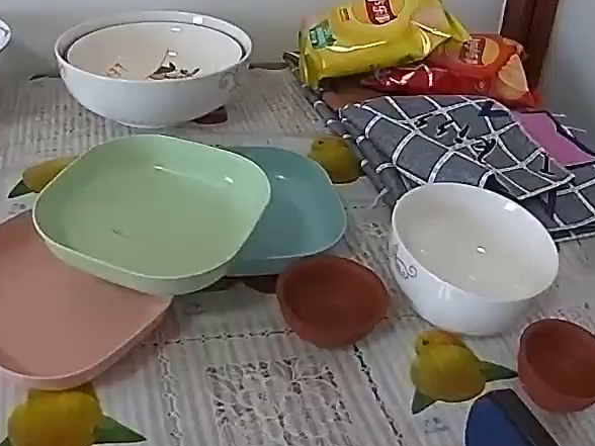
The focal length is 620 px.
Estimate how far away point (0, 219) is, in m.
0.471
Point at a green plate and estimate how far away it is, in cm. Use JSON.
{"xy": [154, 213], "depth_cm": 43.6}
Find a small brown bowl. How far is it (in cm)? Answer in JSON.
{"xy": [333, 300], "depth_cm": 40.4}
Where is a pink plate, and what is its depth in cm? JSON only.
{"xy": [41, 319], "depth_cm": 38.7}
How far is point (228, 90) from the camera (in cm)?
57.4
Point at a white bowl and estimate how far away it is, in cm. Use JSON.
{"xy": [474, 255], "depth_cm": 42.5}
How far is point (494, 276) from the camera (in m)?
0.412
